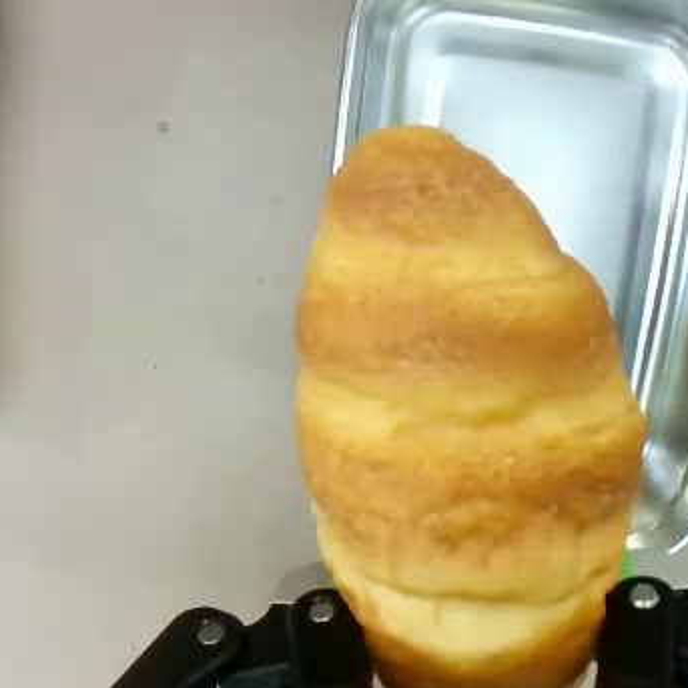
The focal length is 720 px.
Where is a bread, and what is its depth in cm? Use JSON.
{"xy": [474, 426], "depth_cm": 9.5}
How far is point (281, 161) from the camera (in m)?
0.234
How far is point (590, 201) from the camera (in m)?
0.248
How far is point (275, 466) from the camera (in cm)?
26.5
